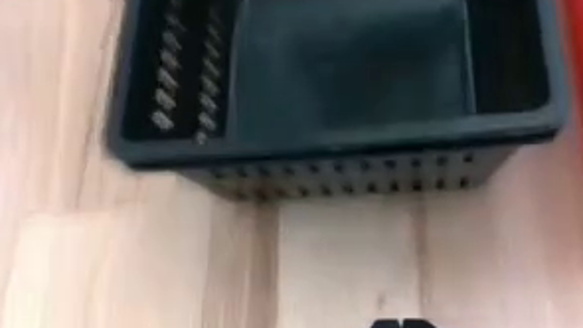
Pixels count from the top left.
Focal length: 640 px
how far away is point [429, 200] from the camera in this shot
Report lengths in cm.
20.1
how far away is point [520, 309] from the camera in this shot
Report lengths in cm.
17.9
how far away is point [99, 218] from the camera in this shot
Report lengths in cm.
22.4
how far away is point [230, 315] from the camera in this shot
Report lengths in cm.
19.8
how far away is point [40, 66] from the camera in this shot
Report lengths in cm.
26.2
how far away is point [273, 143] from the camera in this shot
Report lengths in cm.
15.6
